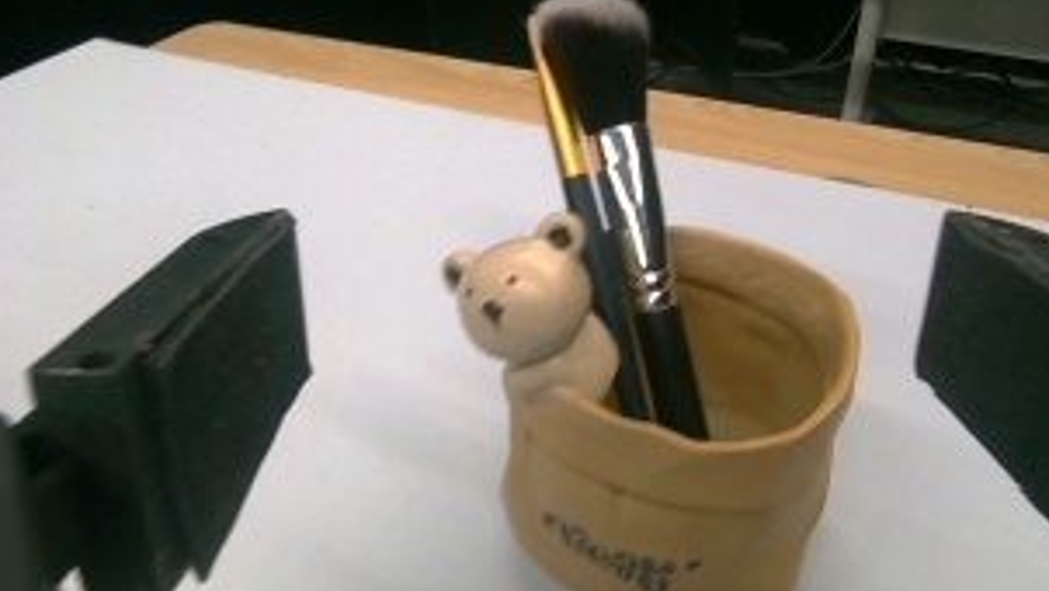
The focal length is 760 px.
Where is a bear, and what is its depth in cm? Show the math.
Location: (519, 283)
Edge pixels: (510, 242), (566, 384)
Apparent size = √((566 − 510)² + (384 − 242)²) = 153 px
Actual size ≈ 3.1 cm
Distance = focal length × actual size ÷ apparent size = 760 × 3.1 ÷ 153 = 15.4 cm
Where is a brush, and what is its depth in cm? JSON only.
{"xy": [592, 22], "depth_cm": 18.0}
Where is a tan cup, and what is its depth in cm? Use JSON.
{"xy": [668, 519], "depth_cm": 15.4}
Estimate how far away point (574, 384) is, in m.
0.154
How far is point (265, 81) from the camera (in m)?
0.487
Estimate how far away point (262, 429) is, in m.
0.084
